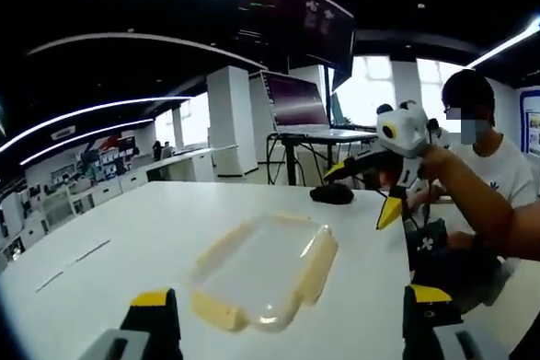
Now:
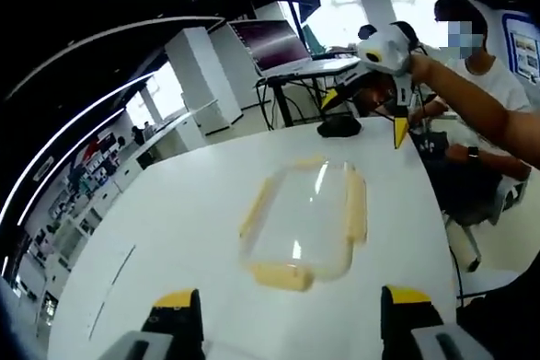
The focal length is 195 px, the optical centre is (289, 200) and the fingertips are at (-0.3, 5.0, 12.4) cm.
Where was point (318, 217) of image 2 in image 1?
[277, 267]
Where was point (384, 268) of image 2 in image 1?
[326, 333]
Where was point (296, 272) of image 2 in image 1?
[229, 310]
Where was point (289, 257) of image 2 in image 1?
[233, 296]
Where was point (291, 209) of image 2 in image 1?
[255, 253]
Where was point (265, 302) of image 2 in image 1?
[191, 330]
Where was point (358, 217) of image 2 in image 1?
[315, 277]
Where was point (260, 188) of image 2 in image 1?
[234, 227]
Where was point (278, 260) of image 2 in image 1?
[221, 295]
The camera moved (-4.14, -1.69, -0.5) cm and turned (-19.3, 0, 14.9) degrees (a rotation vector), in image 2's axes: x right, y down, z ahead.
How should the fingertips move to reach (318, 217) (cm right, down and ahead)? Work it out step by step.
In image 1: (277, 267)
Lens distortion: small
Corrected for the turn = (277, 267) rotated by (19.3, 0, -14.9) degrees = (286, 200)
Disparity in x = 286 - 318 = -32 px
Pixels from centre = 286 - 289 = -3 px
Depth = (focal length · move right - pixels from centre · move ahead) / disparity = (195 · (-4.14) - (-3) · (-0.5)) / (-32) = (-807.3 - 1.5) / (-32) = -808.8 / (-32) = 25.3 cm
Right of the camera ≈ 3.9 cm
Down from the camera ≈ 2.3 cm
Offset = (right, down, depth) - fingertips = (3.9, 2.3, 25.3) - (-0.3, 5.0, 12.4) = (4.2, -2.7, 12.9) cm
If I closed now, would that point be between the fingertips? no
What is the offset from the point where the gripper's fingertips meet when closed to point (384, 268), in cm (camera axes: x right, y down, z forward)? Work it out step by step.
In image 1: (326, 333)
Lens distortion: too large to triangulate
Depth by eye ≈ 17.2 cm
Right of the camera ≈ 9.6 cm
Down from the camera ≈ 6.9 cm
Offset = (right, down, depth) - fingertips = (9.6, 6.9, 17.2) - (-0.3, 5.0, 12.4) = (9.9, 1.9, 4.8) cm
If I closed now, would that point be between the fingertips? no
